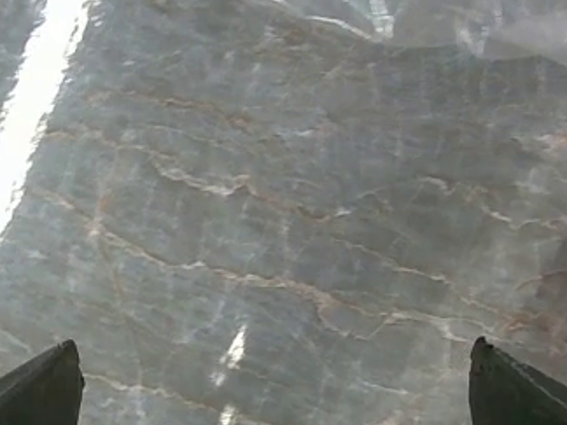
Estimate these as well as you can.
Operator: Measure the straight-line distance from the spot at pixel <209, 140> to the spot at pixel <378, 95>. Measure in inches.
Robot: 3.0
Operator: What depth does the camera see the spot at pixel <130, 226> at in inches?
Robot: 12.3
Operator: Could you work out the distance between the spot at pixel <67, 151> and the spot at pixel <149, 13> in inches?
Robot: 2.8
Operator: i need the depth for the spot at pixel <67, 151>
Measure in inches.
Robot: 12.1
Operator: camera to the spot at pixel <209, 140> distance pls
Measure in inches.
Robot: 11.9
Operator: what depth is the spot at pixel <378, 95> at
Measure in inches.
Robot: 11.7
